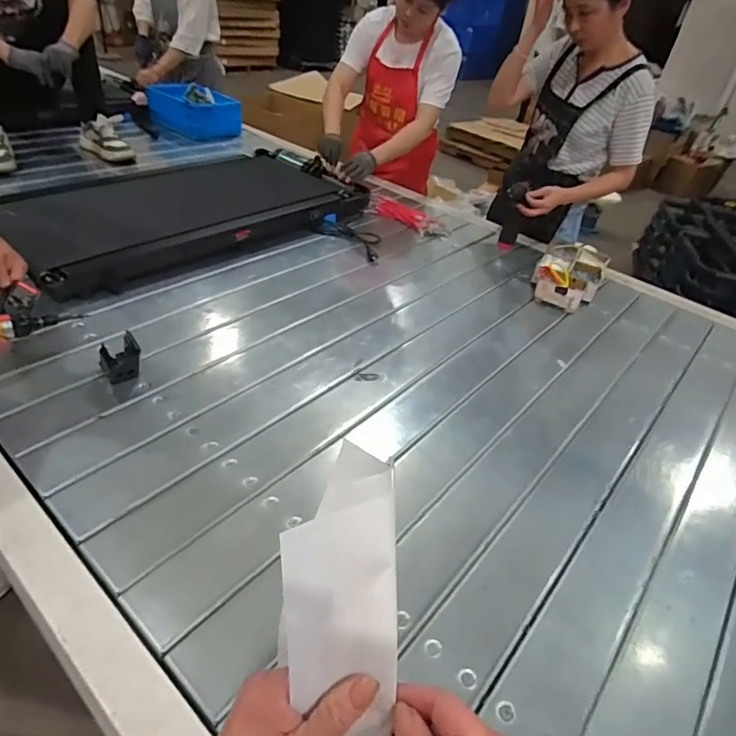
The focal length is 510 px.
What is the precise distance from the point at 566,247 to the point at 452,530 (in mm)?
1198

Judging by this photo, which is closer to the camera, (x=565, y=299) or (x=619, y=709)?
(x=619, y=709)

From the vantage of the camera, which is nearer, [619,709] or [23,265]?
[619,709]

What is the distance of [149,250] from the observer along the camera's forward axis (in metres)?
1.252

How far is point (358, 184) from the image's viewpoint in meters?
1.827

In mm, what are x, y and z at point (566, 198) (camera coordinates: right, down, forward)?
(617, -524, 1571)

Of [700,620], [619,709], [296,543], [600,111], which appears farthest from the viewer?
[600,111]

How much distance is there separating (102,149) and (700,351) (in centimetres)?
222.1

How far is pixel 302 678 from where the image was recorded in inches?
10.59

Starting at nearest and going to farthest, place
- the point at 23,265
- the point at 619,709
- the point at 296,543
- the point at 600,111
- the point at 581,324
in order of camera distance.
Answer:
the point at 296,543 < the point at 619,709 < the point at 23,265 < the point at 581,324 < the point at 600,111

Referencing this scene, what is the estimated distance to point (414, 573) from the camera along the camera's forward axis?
69.9 cm

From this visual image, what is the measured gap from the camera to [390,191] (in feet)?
7.011

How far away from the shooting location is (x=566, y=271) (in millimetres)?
1451

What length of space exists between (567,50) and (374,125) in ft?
2.504

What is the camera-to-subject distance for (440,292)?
1.400 m

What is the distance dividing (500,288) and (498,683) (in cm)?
106.4

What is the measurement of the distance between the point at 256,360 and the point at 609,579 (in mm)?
788

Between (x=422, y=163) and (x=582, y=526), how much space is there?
1817 mm

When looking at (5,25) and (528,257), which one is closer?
(528,257)

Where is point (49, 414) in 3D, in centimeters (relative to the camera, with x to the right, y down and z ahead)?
(-54.9, 8.0, 87.4)

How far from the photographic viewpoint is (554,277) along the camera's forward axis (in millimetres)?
1428

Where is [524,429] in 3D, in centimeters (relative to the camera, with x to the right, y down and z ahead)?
(31.0, 12.1, 100.6)

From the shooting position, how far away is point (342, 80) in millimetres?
1974
